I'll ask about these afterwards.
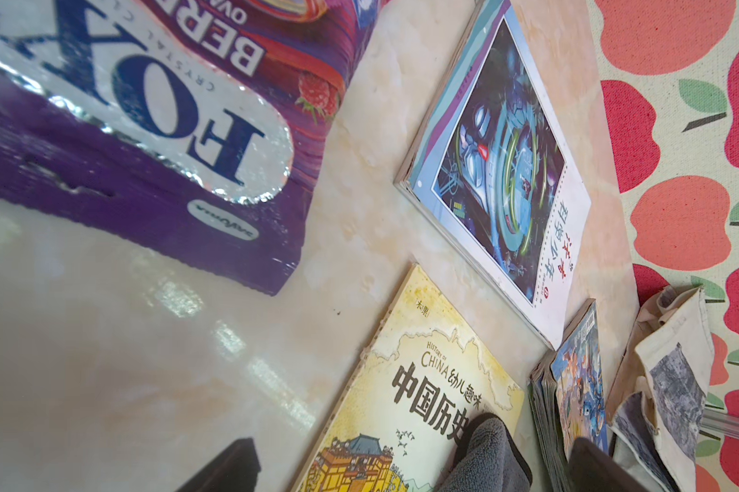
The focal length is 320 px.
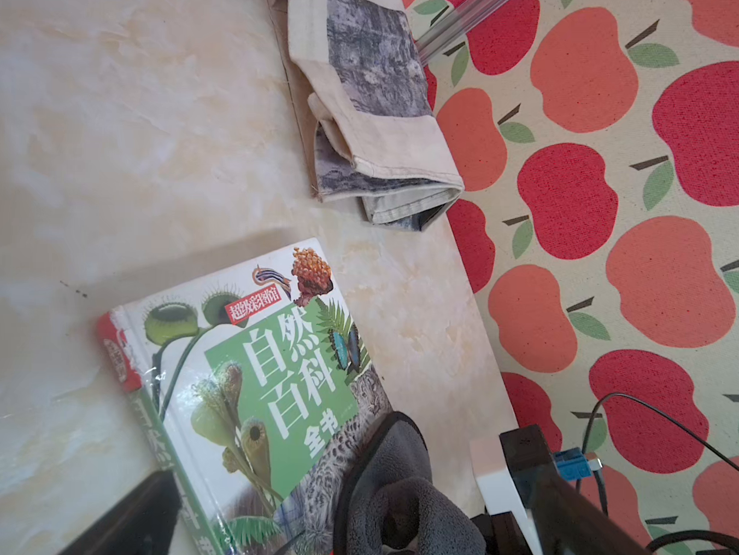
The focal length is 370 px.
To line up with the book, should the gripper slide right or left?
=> Left.
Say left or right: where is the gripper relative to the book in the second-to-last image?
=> Left.
